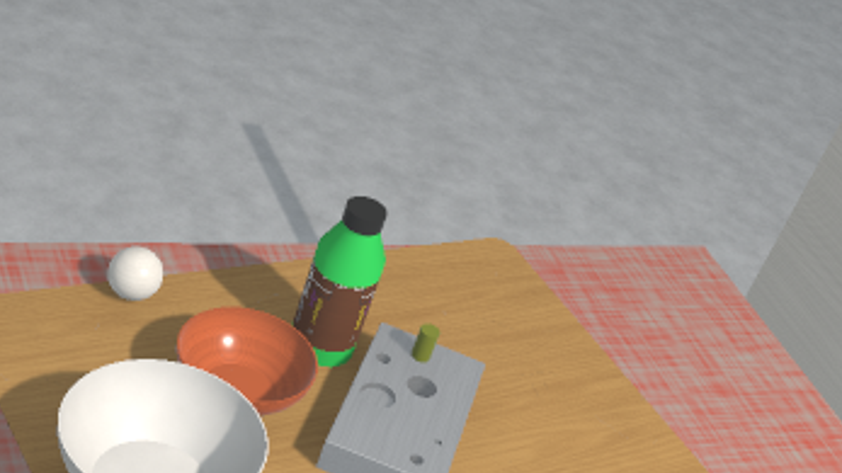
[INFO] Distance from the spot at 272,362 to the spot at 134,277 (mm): 117
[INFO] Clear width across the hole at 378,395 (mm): 26
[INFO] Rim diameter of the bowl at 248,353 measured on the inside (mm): 97
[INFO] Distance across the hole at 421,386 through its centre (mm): 23
